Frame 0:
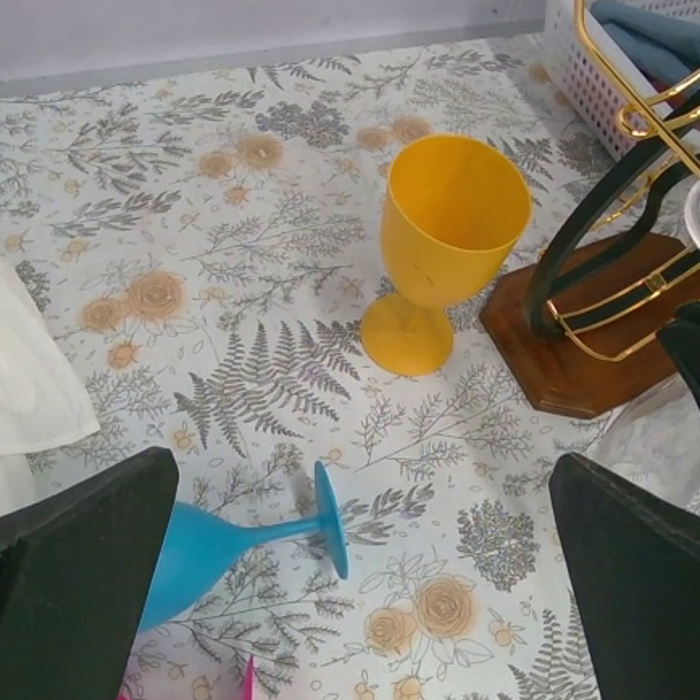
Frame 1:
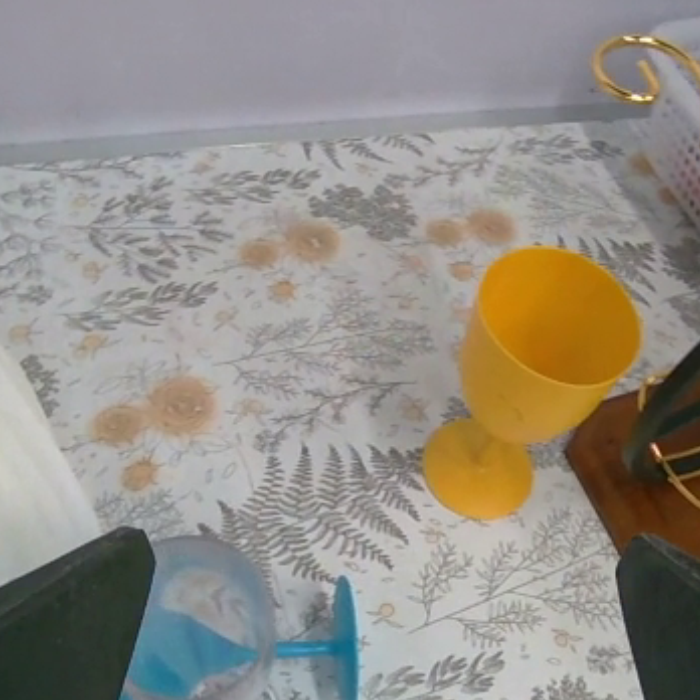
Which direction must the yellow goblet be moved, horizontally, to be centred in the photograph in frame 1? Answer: left
